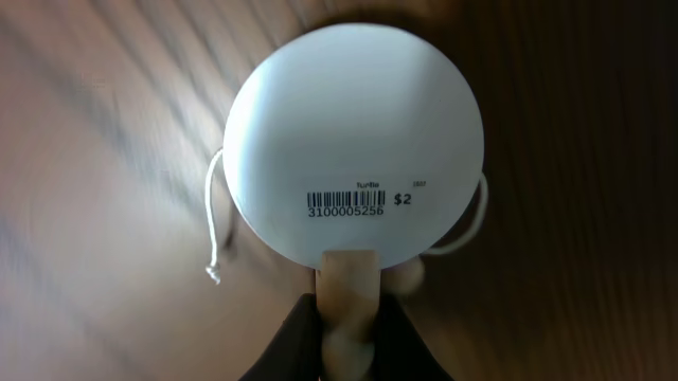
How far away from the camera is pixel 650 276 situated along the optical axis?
0.332 feet

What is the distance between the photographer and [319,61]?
0.064 metres

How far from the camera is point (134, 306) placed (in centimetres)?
10.8

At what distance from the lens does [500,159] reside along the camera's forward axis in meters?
0.083

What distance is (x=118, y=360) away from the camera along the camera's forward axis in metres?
0.121

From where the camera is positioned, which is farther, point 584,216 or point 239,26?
point 584,216

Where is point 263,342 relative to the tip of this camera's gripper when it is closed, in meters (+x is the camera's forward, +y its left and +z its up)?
(0.020, 0.025, -0.017)

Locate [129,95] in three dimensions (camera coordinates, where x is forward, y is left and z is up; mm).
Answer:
(75, 47, 21)

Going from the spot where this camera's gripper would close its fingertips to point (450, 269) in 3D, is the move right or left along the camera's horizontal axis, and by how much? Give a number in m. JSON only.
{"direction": "right", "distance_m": 0.033}

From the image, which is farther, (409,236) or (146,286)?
(146,286)

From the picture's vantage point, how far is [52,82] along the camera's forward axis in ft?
0.243

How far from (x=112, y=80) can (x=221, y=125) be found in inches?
0.96

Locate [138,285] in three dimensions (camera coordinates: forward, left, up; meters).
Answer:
(0.103, 0.061, -0.029)

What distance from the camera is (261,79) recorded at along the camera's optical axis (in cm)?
6.4

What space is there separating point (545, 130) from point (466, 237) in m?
0.033

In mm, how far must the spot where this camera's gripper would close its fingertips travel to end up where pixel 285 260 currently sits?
20

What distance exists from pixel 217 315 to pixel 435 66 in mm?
97

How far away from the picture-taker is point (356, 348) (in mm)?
79

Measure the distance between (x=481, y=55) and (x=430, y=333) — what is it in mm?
85

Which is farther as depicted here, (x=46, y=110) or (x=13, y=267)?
(x=13, y=267)

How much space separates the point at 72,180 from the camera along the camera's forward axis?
8.6cm

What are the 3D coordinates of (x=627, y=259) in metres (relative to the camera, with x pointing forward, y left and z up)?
(0.098, -0.083, -0.020)

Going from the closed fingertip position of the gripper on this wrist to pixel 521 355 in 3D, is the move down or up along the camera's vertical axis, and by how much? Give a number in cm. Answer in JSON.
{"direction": "down", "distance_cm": 2.3}

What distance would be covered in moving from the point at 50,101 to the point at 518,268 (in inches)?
4.97

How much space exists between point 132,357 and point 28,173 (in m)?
0.072
